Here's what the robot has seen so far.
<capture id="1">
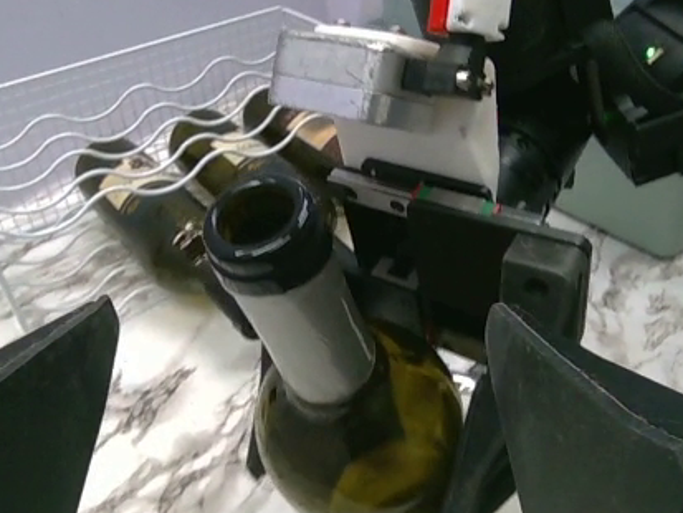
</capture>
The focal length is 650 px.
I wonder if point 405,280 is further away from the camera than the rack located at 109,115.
no
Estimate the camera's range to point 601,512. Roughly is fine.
about 9 cm
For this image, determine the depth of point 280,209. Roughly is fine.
about 15 cm
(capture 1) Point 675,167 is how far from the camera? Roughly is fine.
about 27 cm
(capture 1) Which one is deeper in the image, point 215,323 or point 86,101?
point 86,101
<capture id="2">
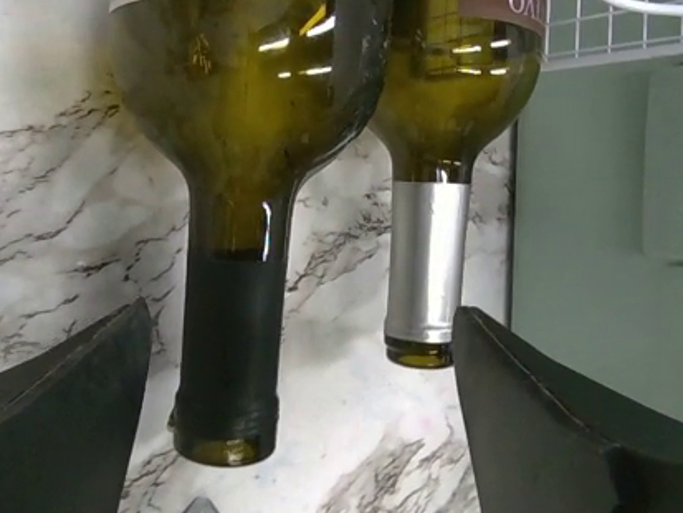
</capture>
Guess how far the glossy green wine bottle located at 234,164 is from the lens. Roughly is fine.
about 16 cm
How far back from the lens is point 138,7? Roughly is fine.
about 15 cm
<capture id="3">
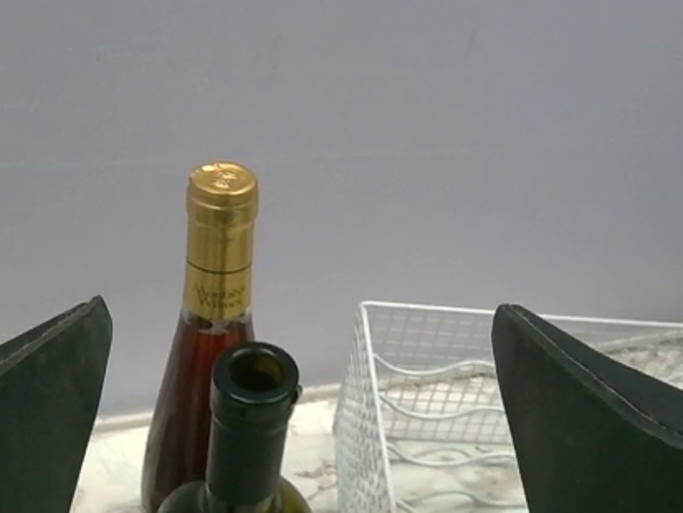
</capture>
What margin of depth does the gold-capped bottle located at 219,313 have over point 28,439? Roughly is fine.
about 17 cm
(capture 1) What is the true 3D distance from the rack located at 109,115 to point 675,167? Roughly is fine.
about 62 cm
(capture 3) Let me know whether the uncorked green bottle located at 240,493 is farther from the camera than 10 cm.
yes
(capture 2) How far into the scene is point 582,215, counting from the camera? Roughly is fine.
about 34 cm
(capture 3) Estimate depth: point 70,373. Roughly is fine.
about 13 cm
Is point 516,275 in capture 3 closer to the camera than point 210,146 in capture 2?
no
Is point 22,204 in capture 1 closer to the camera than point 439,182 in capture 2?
no
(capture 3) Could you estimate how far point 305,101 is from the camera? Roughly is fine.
about 44 cm
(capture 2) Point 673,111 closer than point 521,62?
no
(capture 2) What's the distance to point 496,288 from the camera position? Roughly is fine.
about 38 cm
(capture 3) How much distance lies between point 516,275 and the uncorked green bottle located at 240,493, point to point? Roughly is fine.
about 44 cm
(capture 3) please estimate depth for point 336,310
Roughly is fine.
about 57 cm
